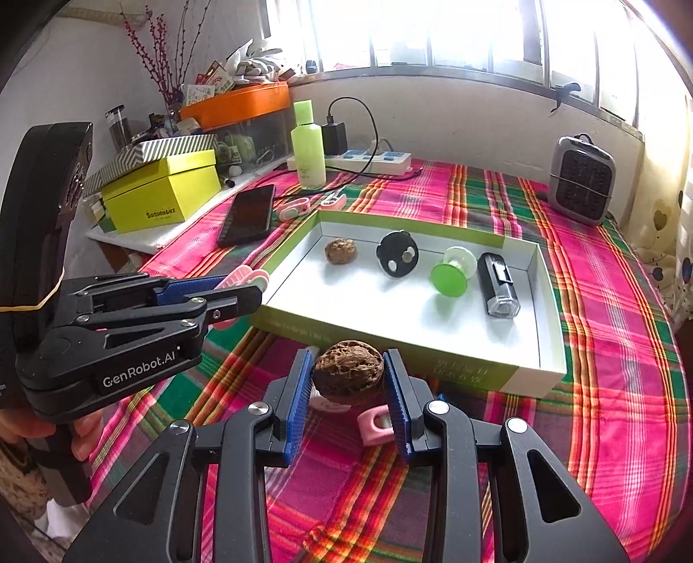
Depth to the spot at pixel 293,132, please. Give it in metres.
Close to 0.366 metres.
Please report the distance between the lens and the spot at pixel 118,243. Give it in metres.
Somewhere near 0.459 metres.
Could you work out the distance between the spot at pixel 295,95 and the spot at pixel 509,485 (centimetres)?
79.7 centimetres
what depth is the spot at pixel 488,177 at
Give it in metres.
0.424 metres or so.
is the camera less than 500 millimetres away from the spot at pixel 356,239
Yes.
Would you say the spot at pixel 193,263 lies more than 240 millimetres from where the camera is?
Yes.
